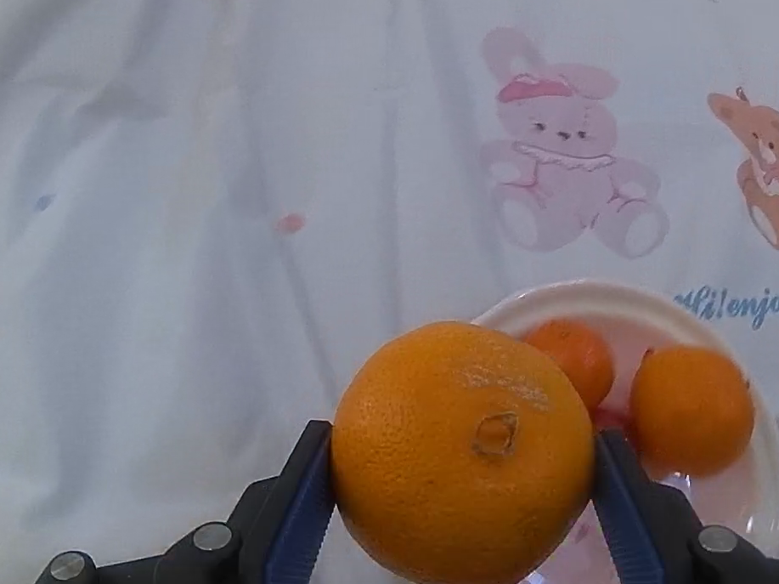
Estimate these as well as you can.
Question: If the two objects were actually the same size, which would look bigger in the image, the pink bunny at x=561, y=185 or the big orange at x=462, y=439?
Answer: the big orange

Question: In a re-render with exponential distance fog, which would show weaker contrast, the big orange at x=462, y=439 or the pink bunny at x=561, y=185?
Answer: the pink bunny

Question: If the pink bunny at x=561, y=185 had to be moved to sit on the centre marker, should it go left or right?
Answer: left

